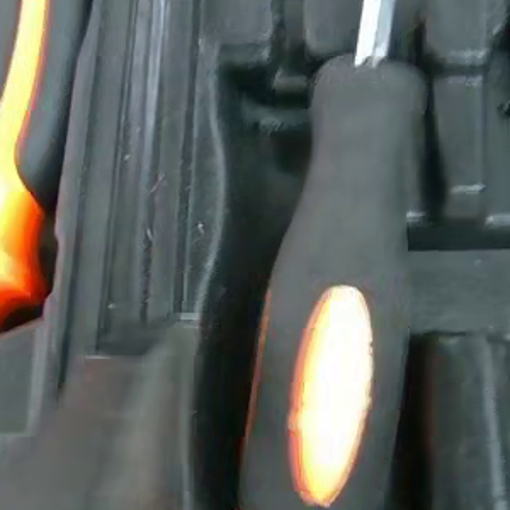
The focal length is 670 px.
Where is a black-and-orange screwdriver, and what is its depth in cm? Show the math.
Location: (334, 322)
Edge pixels: (286, 233), (407, 250)
Apparent size = sqrt((407 - 286)**2 + (250 - 233)**2) = 122 px
True size ~ 1.9 cm
Distance = focal length * true size / apparent size = 670 * 1.9 / 122 = 10.4 cm
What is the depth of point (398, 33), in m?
0.124
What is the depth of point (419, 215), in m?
0.120
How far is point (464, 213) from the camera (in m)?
0.118
